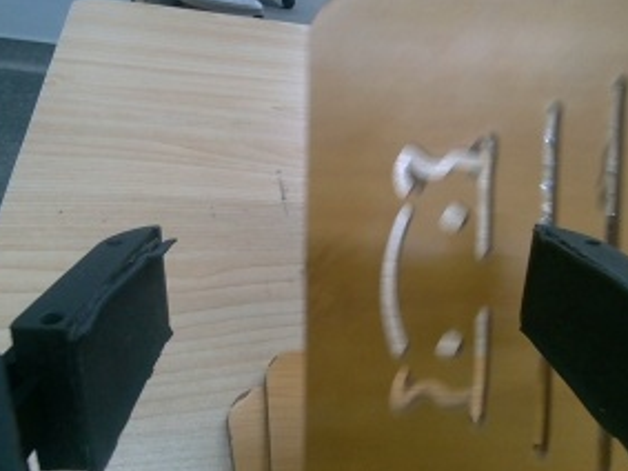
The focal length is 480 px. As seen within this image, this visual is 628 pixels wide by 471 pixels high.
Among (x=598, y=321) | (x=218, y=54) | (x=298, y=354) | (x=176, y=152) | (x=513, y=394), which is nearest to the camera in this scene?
(x=598, y=321)

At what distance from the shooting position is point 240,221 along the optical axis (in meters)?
0.266

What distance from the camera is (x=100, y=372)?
0.215 ft

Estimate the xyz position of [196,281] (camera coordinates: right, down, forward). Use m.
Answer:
(-0.057, 0.022, 0.230)

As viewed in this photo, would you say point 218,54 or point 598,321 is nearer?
point 598,321

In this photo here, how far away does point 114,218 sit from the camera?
0.245 meters

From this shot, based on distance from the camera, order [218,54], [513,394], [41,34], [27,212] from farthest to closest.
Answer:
[41,34]
[218,54]
[27,212]
[513,394]

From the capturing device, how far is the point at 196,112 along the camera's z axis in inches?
13.16

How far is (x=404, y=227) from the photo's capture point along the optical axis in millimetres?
96

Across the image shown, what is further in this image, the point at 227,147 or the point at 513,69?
the point at 227,147

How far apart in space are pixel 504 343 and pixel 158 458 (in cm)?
13.2

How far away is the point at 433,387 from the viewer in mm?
95

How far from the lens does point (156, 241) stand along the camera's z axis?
8.9 centimetres

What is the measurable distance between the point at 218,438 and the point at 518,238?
0.446 ft

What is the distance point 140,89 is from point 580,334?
1.093 feet

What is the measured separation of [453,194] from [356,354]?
37 millimetres

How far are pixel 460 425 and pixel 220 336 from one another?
0.136m

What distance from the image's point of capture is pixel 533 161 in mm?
101

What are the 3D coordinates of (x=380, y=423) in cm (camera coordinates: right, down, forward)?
(1.3, 3.6, 9.4)

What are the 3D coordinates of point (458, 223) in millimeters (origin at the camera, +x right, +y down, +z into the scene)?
(29, -2, 97)

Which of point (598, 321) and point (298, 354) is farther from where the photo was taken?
point (298, 354)

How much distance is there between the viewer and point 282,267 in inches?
9.82

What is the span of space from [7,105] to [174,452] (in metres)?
1.467
